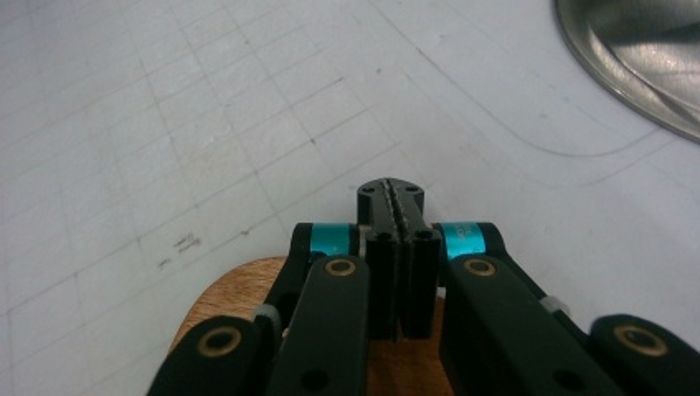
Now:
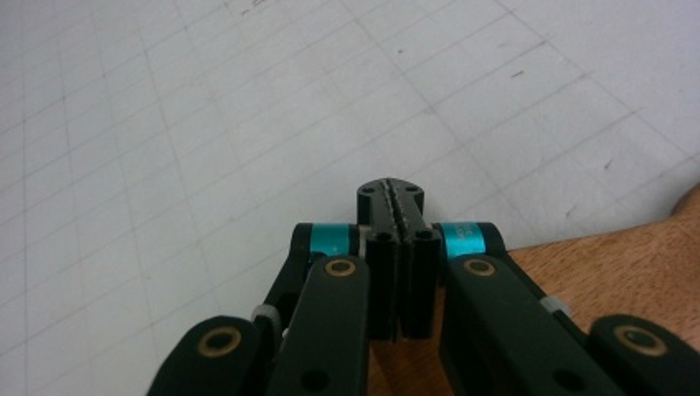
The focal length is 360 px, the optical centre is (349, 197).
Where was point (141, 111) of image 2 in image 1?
out of view
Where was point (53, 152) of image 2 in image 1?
out of view
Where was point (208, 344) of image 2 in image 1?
on the gripper
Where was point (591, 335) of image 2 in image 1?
on the gripper
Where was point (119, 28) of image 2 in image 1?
out of view
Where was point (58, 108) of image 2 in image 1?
out of view
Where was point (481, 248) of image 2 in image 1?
on the gripper
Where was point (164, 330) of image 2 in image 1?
out of view
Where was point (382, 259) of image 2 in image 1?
on the gripper
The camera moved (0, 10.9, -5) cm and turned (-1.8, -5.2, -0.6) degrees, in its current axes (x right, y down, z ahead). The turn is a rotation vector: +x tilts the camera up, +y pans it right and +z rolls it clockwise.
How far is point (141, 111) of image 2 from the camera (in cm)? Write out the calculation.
Same point in image 1: out of view, so can't triangulate
Estimated depth ≈ 16.4 cm
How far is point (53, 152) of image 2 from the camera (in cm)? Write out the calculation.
Same point in image 1: out of view, so can't triangulate
Estimated depth ≈ 16.7 cm
